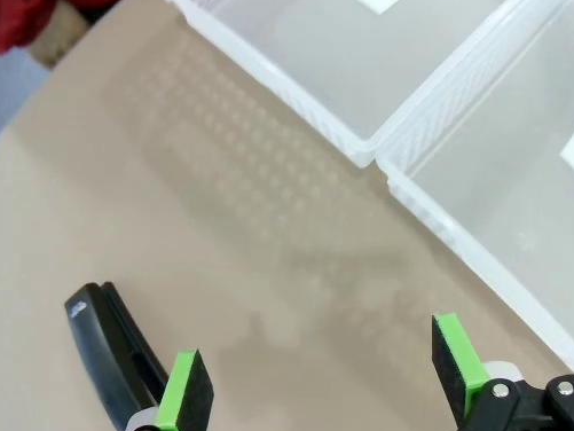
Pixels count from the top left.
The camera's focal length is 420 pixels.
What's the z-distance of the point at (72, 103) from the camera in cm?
about 33.1 centimetres
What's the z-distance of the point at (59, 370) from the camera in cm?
about 29.2 centimetres
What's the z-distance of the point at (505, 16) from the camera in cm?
about 20.9 centimetres
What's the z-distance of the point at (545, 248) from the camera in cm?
about 25.0 centimetres
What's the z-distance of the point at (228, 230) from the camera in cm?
about 28.9 centimetres
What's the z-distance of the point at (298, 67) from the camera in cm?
about 29.9 centimetres
